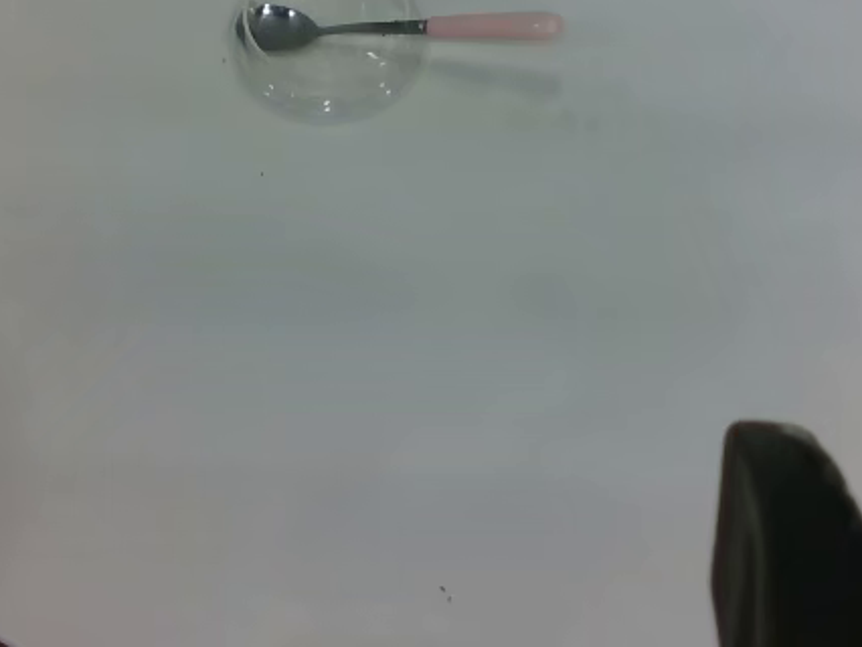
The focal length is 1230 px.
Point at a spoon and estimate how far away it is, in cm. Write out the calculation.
Position in the image: (282, 29)
Edges: (235, 28), (561, 28)
Size in pixels = 561 − 235 = 326 px
Real size ≈ 15.0 cm
Distance from the camera = focal length × real size ÷ size in pixels = 1230 × 15.0 ÷ 326 = 56.6 cm
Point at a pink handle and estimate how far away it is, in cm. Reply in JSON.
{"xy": [470, 25], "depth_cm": 55.2}
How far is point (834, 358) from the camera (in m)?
0.49
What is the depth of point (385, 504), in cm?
46.1
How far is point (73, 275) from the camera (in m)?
0.51
